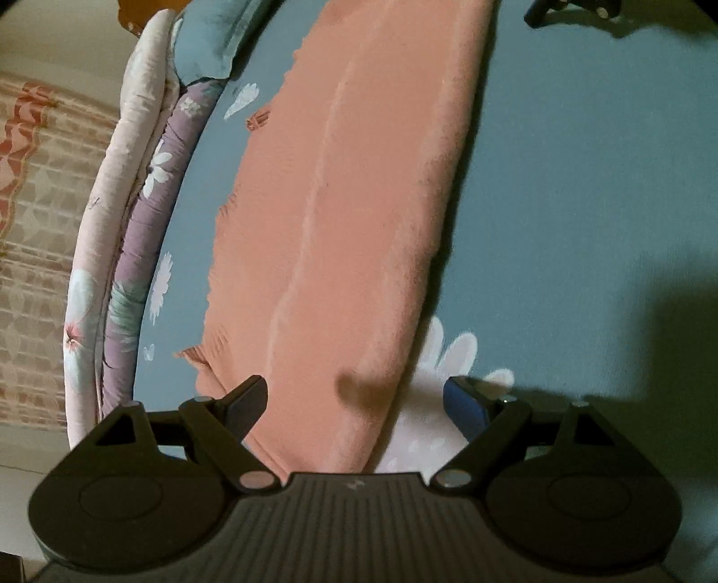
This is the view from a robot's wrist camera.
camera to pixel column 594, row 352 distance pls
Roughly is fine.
I'd estimate 4in.
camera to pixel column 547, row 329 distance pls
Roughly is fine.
I'd estimate 5in.
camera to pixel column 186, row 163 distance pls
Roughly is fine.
I'd estimate 26in.
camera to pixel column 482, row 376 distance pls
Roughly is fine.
I'd estimate 5in.
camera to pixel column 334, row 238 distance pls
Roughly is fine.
I'd estimate 8in.
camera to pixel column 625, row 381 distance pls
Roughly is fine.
I'd estimate 4in.
